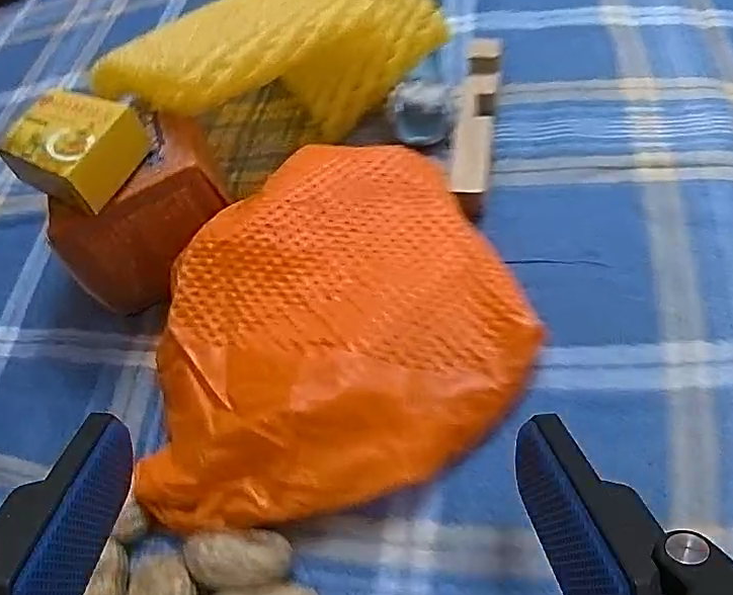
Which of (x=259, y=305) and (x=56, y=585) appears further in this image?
(x=259, y=305)

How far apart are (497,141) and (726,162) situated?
0.251 feet

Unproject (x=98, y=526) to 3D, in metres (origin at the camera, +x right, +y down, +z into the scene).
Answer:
(-0.045, 0.040, 0.095)

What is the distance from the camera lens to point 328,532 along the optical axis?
14.3cm

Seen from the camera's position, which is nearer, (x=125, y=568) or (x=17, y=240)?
(x=125, y=568)

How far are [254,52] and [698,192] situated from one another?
137 mm

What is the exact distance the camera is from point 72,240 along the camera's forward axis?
0.160 metres

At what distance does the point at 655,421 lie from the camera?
0.138m

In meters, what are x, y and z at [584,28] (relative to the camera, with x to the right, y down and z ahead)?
(0.087, -0.103, 0.219)

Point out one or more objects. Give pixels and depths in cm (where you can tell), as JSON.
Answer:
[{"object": "orange box", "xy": [132, 224], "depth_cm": 16.3}, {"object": "orange plastic bag", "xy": [343, 333], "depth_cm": 14.7}, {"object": "yellow foam net", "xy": [271, 51]}, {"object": "small yellow box", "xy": [74, 147], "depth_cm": 14.5}, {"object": "wooden block", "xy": [474, 131], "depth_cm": 18.7}]

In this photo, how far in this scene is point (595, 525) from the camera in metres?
0.083

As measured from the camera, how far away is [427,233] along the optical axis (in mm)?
161

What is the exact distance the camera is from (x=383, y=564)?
0.446 ft

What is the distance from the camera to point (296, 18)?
17.6 centimetres

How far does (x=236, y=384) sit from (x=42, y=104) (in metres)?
0.102

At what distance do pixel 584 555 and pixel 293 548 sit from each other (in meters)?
0.079

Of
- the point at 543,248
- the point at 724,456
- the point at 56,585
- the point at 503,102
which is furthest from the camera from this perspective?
the point at 503,102

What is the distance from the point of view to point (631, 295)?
6.18 inches
